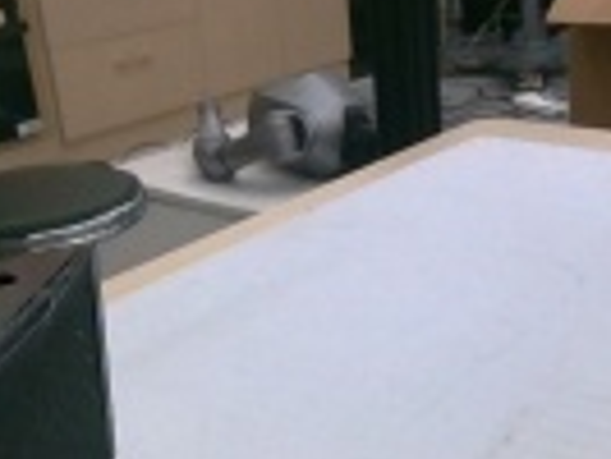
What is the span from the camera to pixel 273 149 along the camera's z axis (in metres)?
2.622

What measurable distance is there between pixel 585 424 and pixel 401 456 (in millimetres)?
72

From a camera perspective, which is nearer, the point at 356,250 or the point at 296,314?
the point at 296,314

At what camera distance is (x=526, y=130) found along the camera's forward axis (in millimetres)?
814

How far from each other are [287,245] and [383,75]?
1.047 meters

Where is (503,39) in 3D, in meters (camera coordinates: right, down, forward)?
(0.769, -0.735, 3.832)

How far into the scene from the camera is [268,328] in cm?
48.4

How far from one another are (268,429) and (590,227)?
257 millimetres

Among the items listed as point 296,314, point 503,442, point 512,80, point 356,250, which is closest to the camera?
point 503,442

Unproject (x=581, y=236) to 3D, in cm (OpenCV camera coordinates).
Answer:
(15.5, 0.4, 55.1)

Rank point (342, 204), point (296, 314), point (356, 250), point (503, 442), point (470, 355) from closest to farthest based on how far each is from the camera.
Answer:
point (503, 442)
point (470, 355)
point (296, 314)
point (356, 250)
point (342, 204)

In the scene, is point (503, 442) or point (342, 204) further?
point (342, 204)

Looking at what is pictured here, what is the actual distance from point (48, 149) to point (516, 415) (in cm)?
280.7

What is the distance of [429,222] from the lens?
1.953 feet

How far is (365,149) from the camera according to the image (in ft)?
8.547

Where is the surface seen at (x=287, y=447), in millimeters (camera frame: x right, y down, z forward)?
(-6, 84, 384)

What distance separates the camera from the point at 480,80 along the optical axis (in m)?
3.677

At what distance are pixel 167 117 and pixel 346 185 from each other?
2633 millimetres

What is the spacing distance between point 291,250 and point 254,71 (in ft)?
9.840

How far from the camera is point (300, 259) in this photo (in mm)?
563

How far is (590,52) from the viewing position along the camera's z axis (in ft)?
7.656

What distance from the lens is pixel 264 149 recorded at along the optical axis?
2.640m
